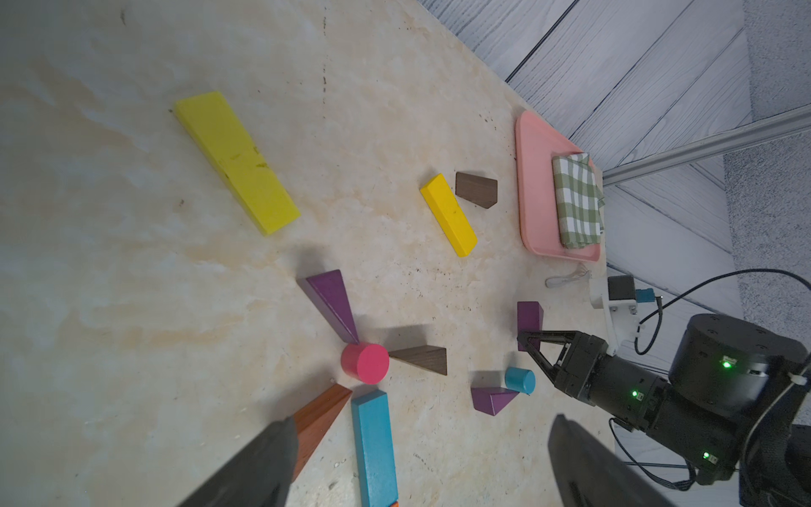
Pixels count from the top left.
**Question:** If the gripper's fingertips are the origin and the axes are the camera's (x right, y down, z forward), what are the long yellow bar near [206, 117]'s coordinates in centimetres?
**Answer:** (-13.6, -14.2, 8.8)

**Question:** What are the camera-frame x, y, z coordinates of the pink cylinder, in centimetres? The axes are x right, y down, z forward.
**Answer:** (-4.0, 6.6, 22.5)

